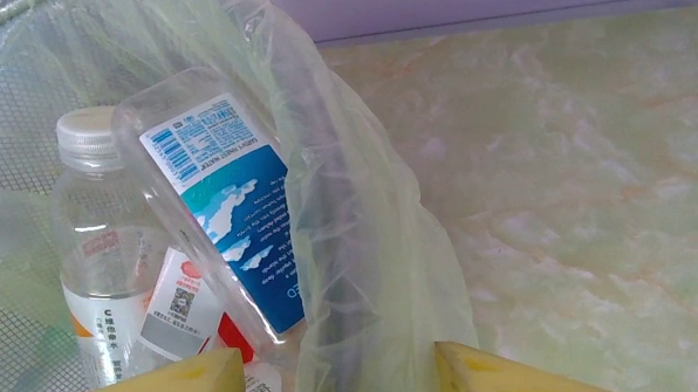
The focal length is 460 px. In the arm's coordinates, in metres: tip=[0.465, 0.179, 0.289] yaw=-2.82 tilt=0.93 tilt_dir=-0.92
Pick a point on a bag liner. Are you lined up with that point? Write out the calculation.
Bag liner: pixel (358, 294)
Spot straight below the gripper: (335, 366)
Offset right in the picture ≈ 0.011 m
Offset up in the picture ≈ 0.011 m
Picture right, in the arm's axes = (cos(yaw), sin(yaw)) = (cos(-2.82), sin(-2.82)) = (-0.949, -0.316)
Picture up, in the arm's axes = (-sin(yaw), cos(yaw)) = (0.316, -0.949)
Move = offset right * picture right + offset up * picture up = 0.011 * (-0.949, -0.316) + 0.011 * (0.316, -0.949) = (-0.007, -0.014) m
New position = tip + move = (0.465, 0.179) + (-0.007, -0.014) = (0.458, 0.165) m
Length of the move = sqrt((-0.007)^2 + (-0.014)^2) = 0.016 m
Lined up (within 0.02 m)? 0.016 < 0.02, so yes
